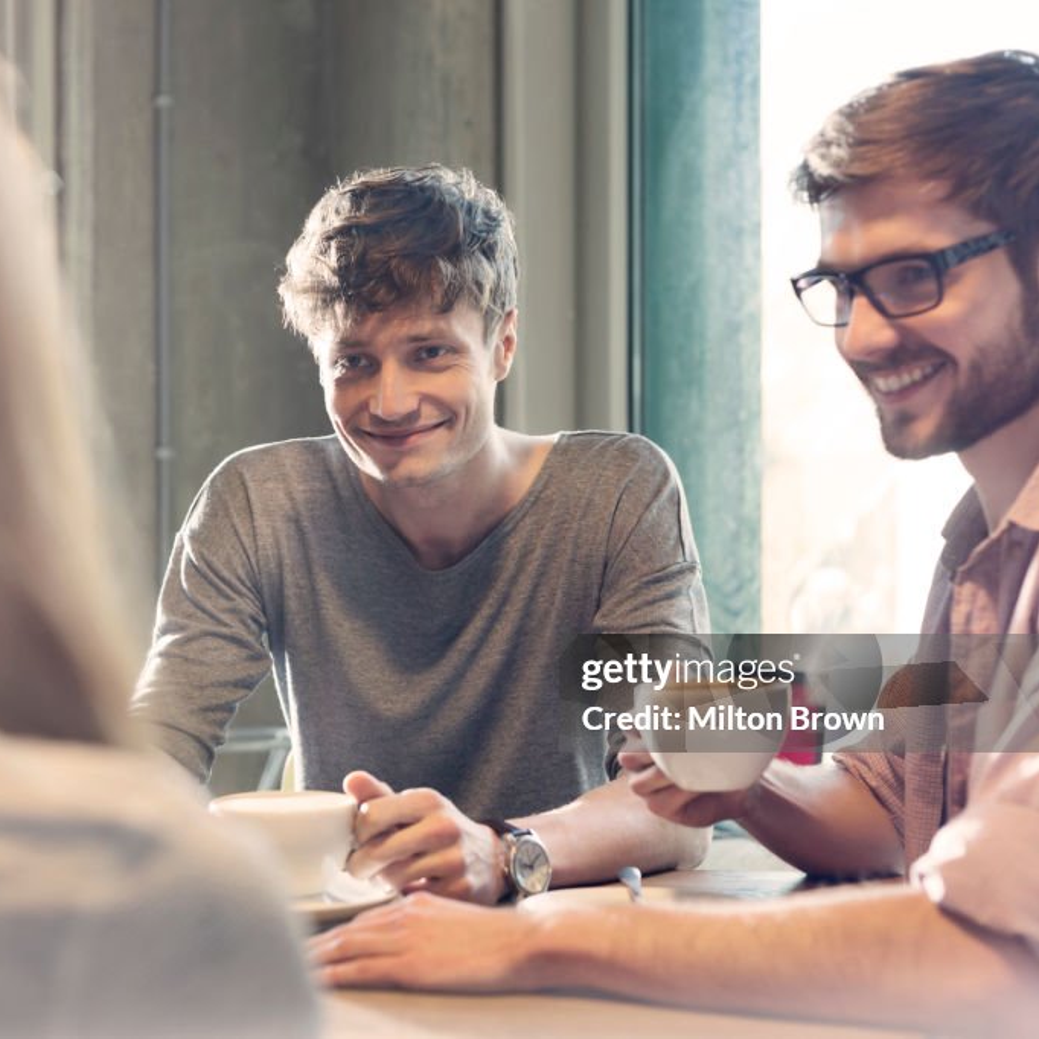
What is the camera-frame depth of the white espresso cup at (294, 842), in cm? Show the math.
Edges: (210, 808), (356, 808)
Real size parallel to the image plane ~ 7.3 cm
Size in the image = 356 - 210 = 146 px
Focal length ~ 1520 px
Depth = focal length * real size / size in the image = 1520 * 7.3 / 146 = 76.0 cm
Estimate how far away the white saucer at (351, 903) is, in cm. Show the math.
Edges: (301, 917), (385, 881)
Real size parallel to the image plane ~ 4.6 cm
Size in the image = sqrt((385 - 301)**2 + (917 - 881)**2) = 91 px
Depth = focal length * real size / size in the image = 1520 * 4.6 / 91 = 76.8 cm
